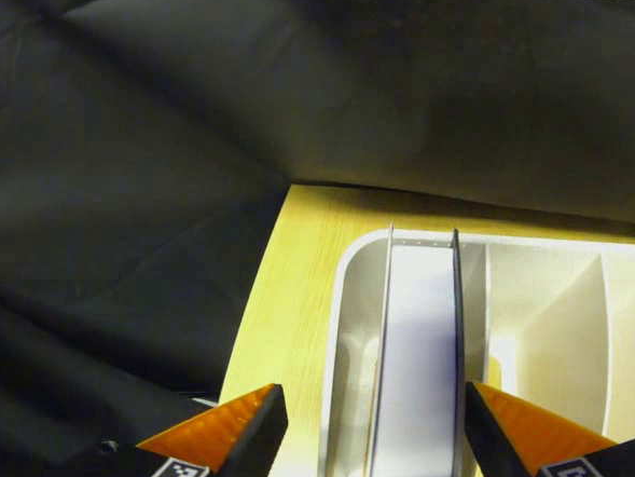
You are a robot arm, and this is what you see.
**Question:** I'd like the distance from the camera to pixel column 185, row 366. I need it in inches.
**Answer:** 20.9 inches

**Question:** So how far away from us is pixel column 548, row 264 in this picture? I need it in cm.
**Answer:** 19.8 centimetres

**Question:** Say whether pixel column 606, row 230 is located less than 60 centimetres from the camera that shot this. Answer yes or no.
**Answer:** yes

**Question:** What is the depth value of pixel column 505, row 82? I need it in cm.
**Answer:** 18.0 centimetres

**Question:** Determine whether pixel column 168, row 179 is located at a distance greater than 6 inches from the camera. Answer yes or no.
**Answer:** yes

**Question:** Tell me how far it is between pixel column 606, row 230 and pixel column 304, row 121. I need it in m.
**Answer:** 0.407 metres

